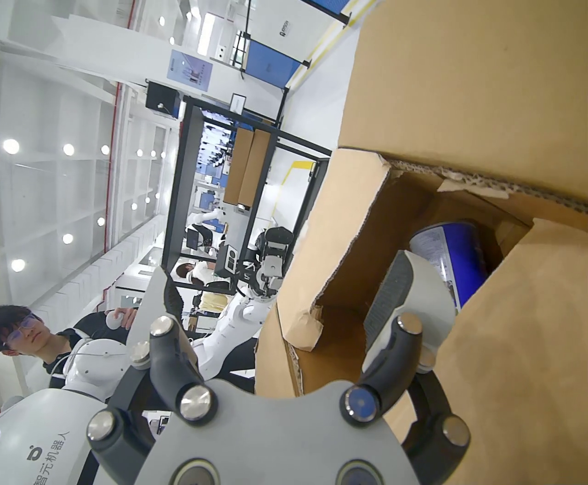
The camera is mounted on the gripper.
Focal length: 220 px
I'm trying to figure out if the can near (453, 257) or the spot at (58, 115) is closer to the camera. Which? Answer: can near (453, 257)
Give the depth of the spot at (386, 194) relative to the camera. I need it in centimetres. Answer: 27.8
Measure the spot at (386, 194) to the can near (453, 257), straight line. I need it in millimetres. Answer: 112
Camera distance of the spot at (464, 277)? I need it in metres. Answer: 0.188
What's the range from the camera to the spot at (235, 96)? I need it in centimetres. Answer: 331.4
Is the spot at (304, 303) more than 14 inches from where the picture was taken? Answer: no
